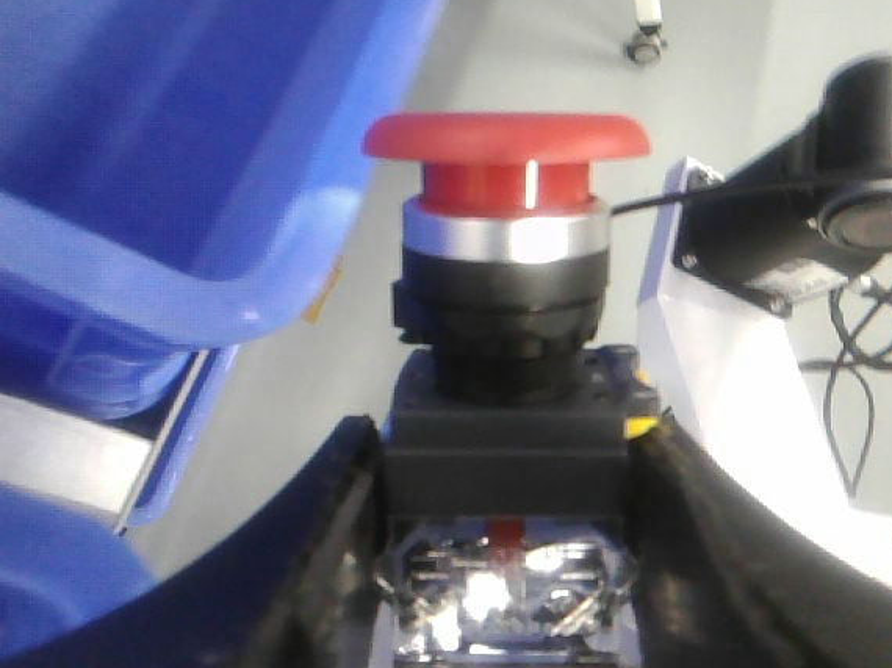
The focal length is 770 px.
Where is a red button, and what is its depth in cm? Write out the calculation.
Pixel: (492, 165)
Endpoints: (506, 114), (506, 216)
Size in the image = 216 - 114 = 102 px
Actual size ≈ 1.3 cm
Distance = focal length * actual size / size in the image = 770 * 1.3 / 102 = 9.8 cm
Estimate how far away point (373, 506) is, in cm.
9.8
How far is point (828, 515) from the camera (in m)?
0.510
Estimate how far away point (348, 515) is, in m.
0.087
